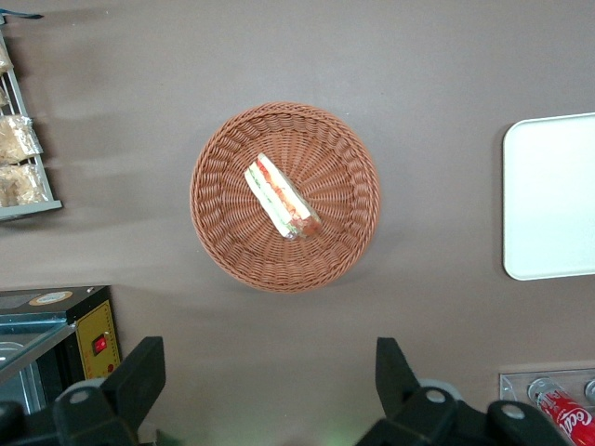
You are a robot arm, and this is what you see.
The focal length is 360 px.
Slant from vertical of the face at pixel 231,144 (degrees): 36
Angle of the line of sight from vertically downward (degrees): 10
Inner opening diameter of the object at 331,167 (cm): 27.4
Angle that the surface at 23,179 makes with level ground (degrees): 24
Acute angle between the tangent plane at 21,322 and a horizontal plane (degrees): 28
